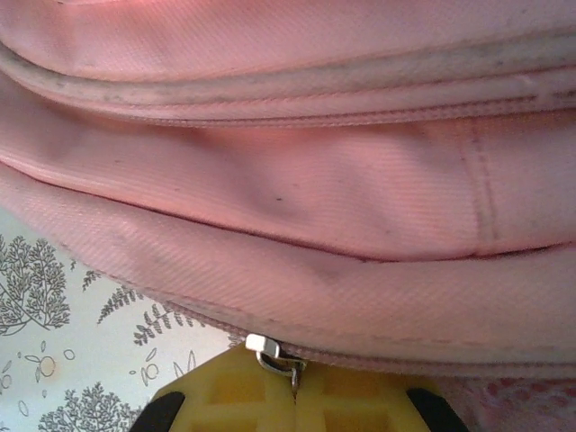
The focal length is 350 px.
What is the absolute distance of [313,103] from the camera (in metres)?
0.074

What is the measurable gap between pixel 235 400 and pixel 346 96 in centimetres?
6.4

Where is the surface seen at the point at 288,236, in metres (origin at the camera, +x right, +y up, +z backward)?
(0.000, -0.004, -0.075)

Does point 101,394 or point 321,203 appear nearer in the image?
point 321,203

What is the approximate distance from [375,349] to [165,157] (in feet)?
0.207

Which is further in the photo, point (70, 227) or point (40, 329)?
point (40, 329)

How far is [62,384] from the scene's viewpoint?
0.521ft

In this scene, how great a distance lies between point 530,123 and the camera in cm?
6.8

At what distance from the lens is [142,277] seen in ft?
0.259

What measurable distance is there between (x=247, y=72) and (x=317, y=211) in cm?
3.4

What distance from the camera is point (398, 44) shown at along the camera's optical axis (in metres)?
0.067

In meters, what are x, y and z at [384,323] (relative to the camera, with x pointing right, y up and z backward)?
(0.018, -0.020, -0.066)

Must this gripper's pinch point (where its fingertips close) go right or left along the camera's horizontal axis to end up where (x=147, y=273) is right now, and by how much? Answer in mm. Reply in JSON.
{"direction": "left", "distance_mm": 33}

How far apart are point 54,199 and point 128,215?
2.2cm

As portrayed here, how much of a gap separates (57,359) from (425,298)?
173 mm

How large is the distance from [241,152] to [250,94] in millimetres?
14

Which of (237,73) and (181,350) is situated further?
(181,350)

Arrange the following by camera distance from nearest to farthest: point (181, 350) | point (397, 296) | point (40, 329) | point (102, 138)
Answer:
1. point (397, 296)
2. point (102, 138)
3. point (181, 350)
4. point (40, 329)

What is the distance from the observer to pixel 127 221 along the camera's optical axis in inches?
3.12

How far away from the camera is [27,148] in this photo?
0.292 ft

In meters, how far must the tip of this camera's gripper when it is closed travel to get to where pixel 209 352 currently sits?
0.062

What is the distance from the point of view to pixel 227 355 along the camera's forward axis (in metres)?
0.077

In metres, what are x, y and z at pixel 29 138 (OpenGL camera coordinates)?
(-0.068, 0.020, -0.091)

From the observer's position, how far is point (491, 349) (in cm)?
6.3

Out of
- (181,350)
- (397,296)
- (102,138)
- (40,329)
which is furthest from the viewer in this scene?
(40,329)

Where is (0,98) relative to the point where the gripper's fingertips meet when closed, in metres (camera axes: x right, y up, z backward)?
(-0.081, 0.068, -0.003)

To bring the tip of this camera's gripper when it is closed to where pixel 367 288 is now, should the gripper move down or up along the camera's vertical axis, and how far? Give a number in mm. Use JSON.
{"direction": "up", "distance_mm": 21}
